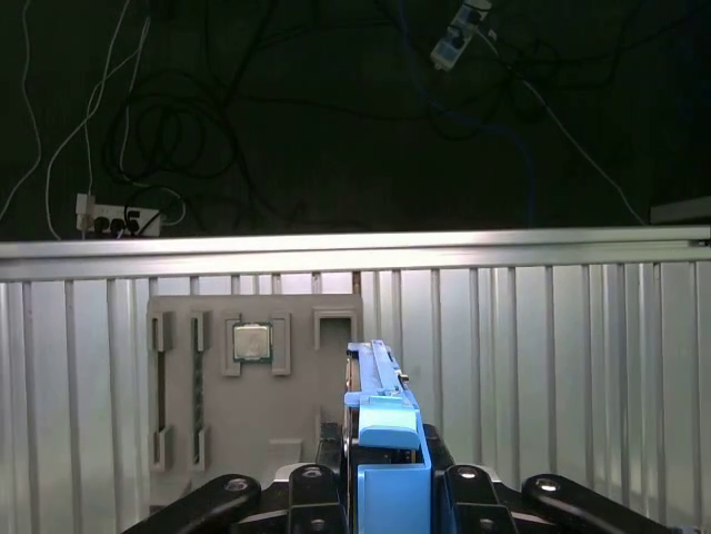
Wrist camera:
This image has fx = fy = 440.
### Find the distance between point column 220, row 418 and the camera.
a) 3.402m b) 0.844m c) 0.420m d) 1.695m
c

### Report the depth value at the disk at column 377, row 385.
a) 0.163m b) 0.102m
a

### Compared with point column 570, row 166, is point column 643, row 494 closer to the camera?
a) No b) Yes
b

### Point column 231, row 416 — depth?
a) 0.421m b) 0.219m c) 0.059m d) 0.114m
a

### Which sits closer to the camera, point column 156, row 384 or point column 674, row 32, in this frame?
a) point column 674, row 32 b) point column 156, row 384
b

### Estimate how far from the lens point column 51, row 160 is.
a) 1.217m b) 0.836m
a

